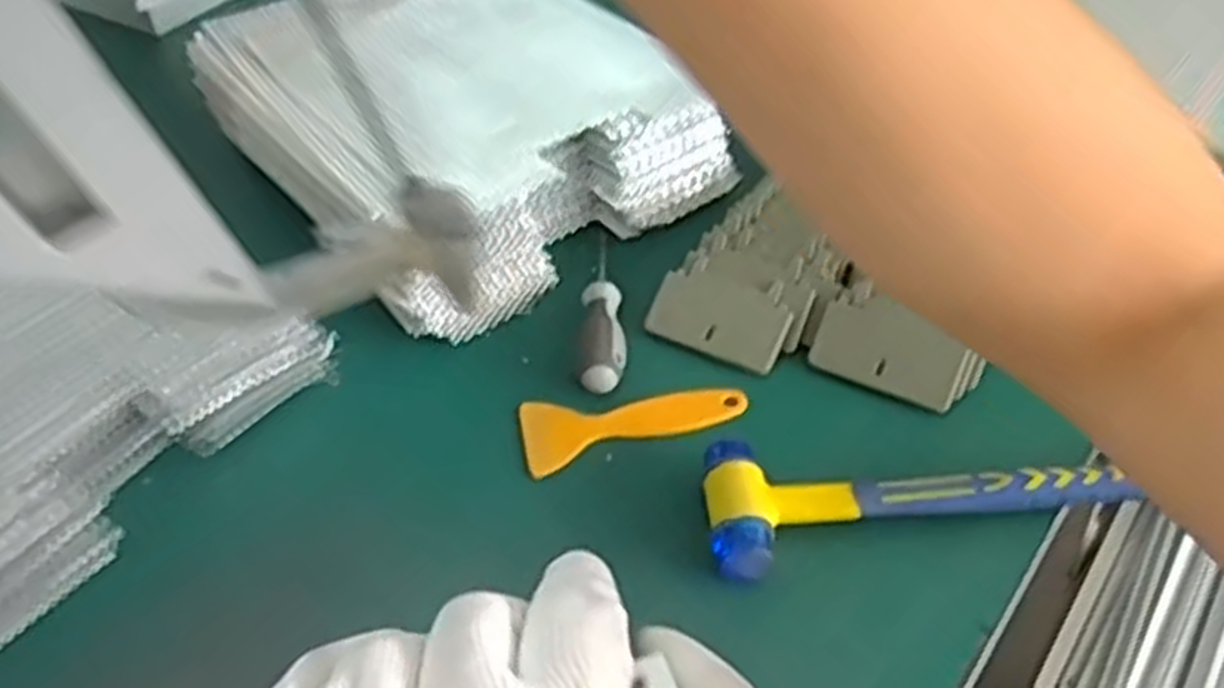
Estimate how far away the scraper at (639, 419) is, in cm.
61.3
